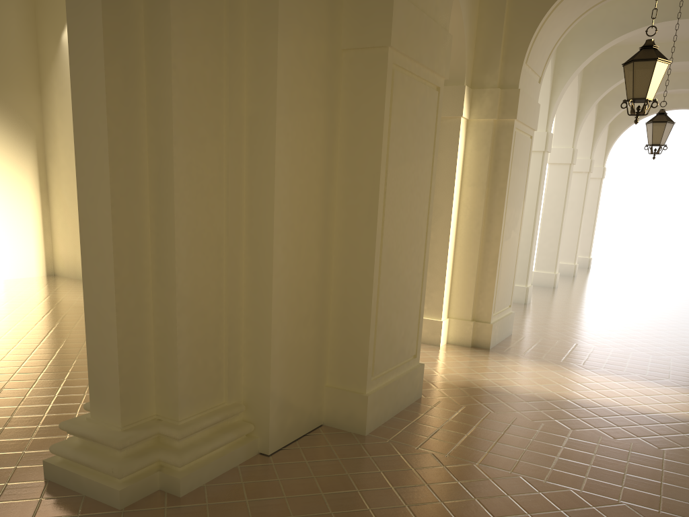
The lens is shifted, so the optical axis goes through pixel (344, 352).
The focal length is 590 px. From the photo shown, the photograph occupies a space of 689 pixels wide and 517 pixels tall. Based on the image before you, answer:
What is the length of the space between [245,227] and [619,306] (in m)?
12.6

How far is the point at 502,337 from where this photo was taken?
10373 millimetres

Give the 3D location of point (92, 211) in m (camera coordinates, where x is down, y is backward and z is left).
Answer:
(-1.01, -4.22, 1.80)

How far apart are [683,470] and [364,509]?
10.5ft

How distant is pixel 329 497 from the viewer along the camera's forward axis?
467cm

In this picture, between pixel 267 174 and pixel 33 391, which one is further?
pixel 33 391

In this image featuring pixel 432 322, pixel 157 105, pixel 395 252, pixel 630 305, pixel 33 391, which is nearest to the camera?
pixel 157 105

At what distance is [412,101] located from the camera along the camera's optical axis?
18.6 ft

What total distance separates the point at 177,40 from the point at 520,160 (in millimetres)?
6912

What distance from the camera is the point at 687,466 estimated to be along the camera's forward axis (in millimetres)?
5604

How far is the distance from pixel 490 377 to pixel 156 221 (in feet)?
17.2

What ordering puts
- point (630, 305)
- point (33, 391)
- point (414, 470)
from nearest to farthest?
1. point (414, 470)
2. point (33, 391)
3. point (630, 305)

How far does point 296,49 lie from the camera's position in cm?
468

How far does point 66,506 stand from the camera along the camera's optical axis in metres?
4.33

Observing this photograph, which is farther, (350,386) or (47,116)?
(47,116)

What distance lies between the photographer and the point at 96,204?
4.19m

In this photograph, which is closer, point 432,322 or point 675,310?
point 432,322

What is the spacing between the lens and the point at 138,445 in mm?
4628

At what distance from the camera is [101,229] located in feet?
13.8

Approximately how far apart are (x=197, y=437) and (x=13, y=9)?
13093mm

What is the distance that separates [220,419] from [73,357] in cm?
409

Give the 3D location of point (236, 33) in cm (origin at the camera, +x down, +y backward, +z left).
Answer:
(-243, -449, 82)

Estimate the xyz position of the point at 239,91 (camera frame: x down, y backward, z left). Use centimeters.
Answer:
(-205, -463, 83)
